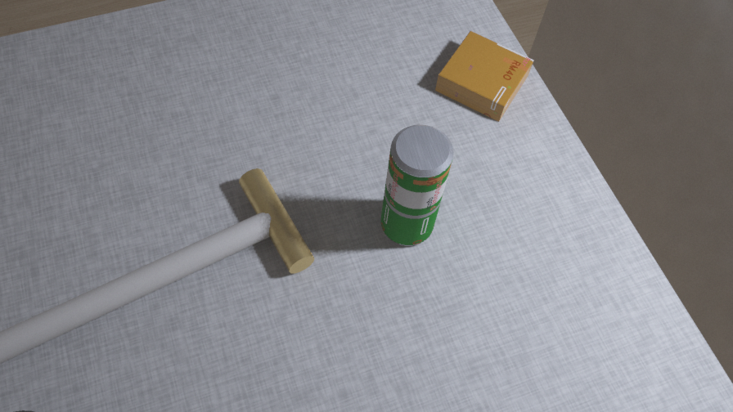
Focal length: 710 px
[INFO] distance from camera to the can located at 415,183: 593 millimetres
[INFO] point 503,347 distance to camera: 650 millimetres
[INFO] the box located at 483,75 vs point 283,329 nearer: point 283,329
